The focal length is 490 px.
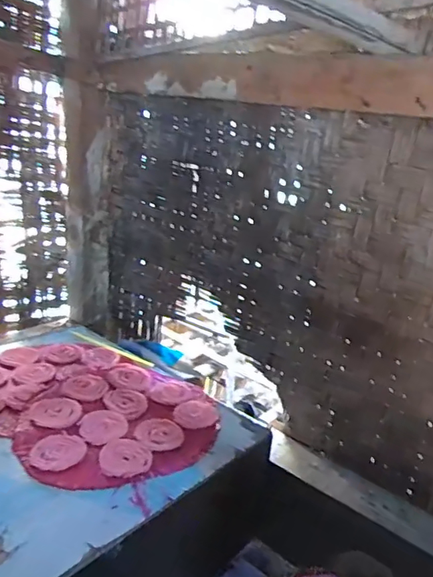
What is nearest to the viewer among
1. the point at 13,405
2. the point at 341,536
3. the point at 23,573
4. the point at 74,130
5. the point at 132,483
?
the point at 23,573

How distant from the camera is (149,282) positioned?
4.449ft

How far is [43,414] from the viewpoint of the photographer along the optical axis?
82.4 centimetres

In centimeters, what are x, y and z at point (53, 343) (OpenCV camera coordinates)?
(-36.9, 12.3, 110.2)

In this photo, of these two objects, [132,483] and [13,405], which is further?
[13,405]

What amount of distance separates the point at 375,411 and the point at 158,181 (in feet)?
2.440

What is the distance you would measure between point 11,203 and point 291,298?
2.594 ft

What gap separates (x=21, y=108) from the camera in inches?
48.86

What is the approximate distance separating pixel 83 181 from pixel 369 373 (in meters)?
0.882

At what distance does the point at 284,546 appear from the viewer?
0.937 metres

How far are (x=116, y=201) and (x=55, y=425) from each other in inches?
28.32

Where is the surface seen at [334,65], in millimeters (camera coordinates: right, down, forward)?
(204, -385, 835)

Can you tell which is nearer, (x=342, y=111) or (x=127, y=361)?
(x=342, y=111)

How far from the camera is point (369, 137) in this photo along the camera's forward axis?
85.0cm

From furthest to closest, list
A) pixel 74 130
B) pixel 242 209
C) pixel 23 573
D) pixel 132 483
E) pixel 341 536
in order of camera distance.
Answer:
pixel 74 130 > pixel 242 209 > pixel 341 536 > pixel 132 483 > pixel 23 573

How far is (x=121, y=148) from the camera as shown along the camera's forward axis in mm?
1277

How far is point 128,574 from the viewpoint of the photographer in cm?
72.3

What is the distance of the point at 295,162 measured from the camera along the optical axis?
0.972 metres

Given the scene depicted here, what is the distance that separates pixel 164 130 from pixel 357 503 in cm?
91.8

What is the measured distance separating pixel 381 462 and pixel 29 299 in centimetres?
99.9

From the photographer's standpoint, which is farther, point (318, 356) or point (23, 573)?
point (318, 356)

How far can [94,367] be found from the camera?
1.003 metres

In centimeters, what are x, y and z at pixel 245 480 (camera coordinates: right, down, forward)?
(5.2, 34.4, 86.7)
